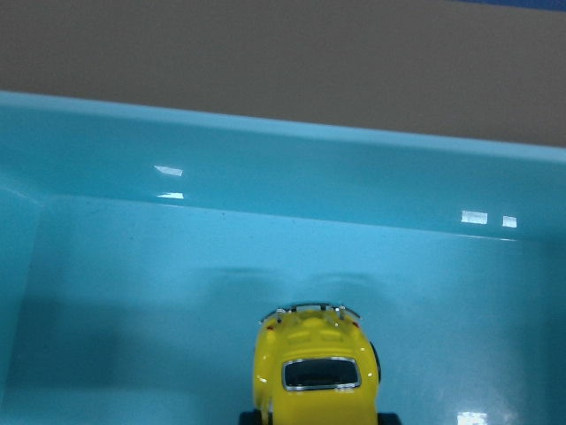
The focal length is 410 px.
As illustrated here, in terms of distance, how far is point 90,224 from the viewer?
220 mm

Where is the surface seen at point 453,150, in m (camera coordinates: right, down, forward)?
(0.057, -0.020, 0.137)

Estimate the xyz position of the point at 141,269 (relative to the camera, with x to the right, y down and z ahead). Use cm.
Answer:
(-7.5, 3.1, 21.5)

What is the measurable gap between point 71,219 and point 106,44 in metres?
0.105

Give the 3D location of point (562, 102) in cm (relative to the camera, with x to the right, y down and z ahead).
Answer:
(16.3, -6.4, 23.7)

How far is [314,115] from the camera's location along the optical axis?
0.233 meters

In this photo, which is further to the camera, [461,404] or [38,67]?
[38,67]

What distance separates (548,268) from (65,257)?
0.846 ft

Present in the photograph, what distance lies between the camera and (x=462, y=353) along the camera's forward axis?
8.26 inches

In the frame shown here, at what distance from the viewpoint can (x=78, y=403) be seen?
8.00 inches

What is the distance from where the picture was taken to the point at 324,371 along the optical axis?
0.459ft

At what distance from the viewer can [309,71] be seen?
0.783 feet

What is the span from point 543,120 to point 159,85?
0.730 feet

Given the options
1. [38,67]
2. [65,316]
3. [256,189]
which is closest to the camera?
[256,189]

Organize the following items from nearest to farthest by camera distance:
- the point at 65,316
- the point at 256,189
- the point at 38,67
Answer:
1. the point at 256,189
2. the point at 65,316
3. the point at 38,67

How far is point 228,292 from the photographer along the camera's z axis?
21.3 cm

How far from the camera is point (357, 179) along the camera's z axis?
168mm

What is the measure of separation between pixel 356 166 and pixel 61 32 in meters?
0.201

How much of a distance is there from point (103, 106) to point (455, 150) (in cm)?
12.1

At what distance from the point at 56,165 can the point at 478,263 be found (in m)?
0.217

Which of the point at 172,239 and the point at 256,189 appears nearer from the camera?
the point at 256,189

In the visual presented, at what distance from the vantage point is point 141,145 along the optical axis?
15.9 cm
